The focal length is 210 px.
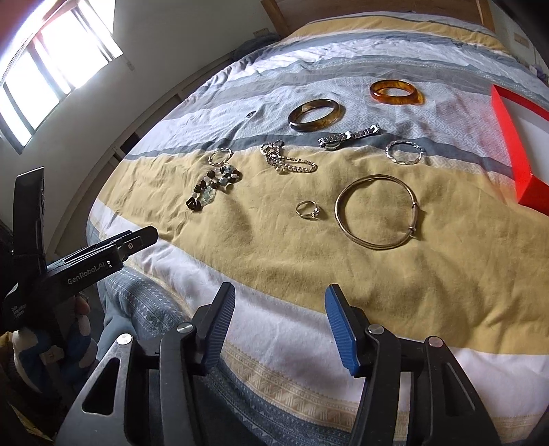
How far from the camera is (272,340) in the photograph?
125 mm

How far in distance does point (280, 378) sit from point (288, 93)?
1.361 ft

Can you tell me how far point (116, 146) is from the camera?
98.0 centimetres

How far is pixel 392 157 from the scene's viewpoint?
174mm

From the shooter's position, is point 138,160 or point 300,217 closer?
point 300,217

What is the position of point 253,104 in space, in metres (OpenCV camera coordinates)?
(-0.052, -0.262, 0.369)

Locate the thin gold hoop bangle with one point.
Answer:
(377, 211)

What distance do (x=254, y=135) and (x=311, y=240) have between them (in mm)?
213

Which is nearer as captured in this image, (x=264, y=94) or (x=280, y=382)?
(x=280, y=382)

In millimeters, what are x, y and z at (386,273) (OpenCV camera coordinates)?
(69, 26, 122)

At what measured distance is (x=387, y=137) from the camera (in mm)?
188

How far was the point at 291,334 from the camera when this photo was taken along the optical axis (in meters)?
0.125

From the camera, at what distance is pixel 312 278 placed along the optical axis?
142 millimetres

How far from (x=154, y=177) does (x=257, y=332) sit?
15.21 inches

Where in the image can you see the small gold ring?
(307, 209)

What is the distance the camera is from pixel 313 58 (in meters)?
0.489

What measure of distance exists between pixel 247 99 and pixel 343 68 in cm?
23.2

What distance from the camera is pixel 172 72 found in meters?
1.081
